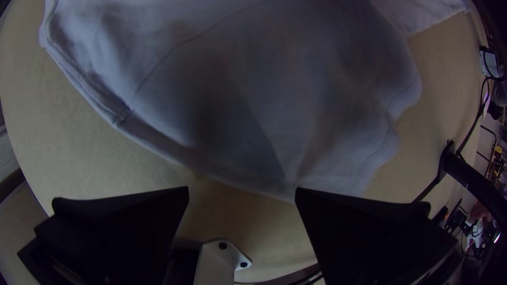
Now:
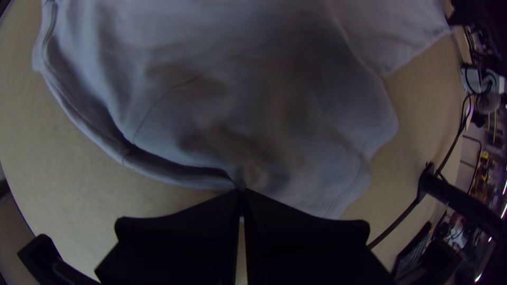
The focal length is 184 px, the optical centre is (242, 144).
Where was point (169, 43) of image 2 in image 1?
out of view
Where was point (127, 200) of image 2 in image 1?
[137, 166]
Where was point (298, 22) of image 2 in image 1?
out of view
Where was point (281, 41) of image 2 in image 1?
out of view
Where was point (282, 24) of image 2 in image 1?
out of view
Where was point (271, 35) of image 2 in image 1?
out of view
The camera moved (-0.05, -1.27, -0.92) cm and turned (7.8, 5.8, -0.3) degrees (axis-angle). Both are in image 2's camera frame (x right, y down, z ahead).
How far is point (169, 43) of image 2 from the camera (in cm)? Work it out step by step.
In image 1: out of view, so can't triangulate
Depth by eye ≈ 9.4 cm
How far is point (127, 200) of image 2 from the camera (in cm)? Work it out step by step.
In image 1: (137, 166)
Lens distortion: too large to triangulate
Depth by eye ≈ 11.8 cm
